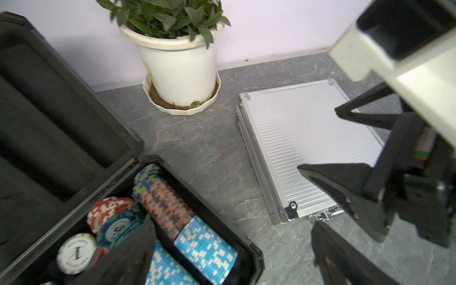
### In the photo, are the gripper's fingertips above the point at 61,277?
Yes.

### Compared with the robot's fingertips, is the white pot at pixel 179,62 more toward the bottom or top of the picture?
Top.

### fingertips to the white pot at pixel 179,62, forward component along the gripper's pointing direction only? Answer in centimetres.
About 21.4 centimetres.

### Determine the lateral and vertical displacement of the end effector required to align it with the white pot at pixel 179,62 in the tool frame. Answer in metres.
Left 0.077 metres, then up 0.077 metres.

